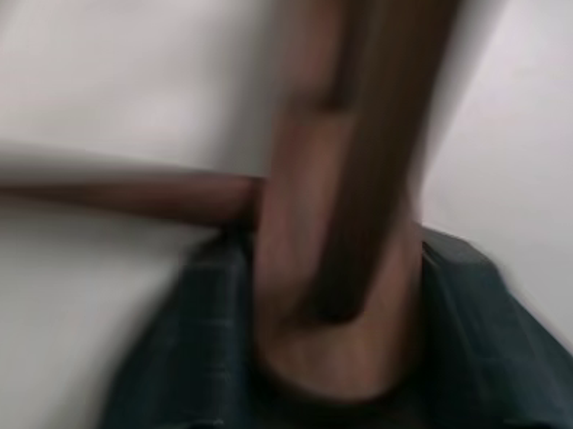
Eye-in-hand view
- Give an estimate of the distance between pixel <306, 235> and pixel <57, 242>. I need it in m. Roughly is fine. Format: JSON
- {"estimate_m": 0.05}
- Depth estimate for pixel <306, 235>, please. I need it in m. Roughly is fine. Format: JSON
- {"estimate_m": 0.08}
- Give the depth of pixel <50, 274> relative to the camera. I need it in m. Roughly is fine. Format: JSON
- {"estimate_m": 0.10}
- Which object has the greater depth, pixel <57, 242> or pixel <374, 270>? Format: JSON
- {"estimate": "pixel <57, 242>"}
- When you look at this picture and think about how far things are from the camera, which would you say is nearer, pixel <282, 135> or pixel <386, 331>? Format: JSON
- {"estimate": "pixel <386, 331>"}
